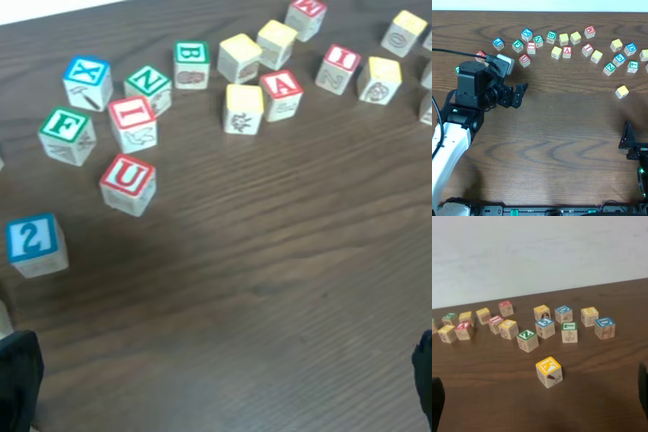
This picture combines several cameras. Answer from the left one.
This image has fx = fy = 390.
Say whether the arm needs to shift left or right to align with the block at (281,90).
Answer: right
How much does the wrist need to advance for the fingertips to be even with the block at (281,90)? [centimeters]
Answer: 28.3
